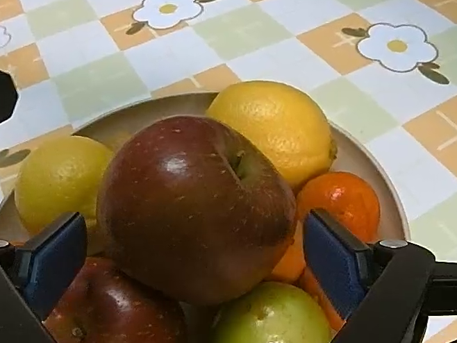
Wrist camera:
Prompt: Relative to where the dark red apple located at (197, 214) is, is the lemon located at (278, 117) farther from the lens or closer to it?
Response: Farther.

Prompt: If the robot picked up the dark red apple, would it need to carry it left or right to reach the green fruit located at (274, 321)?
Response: Right.

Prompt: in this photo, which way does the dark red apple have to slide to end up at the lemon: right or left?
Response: Right.

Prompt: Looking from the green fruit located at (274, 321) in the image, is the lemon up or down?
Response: Up.

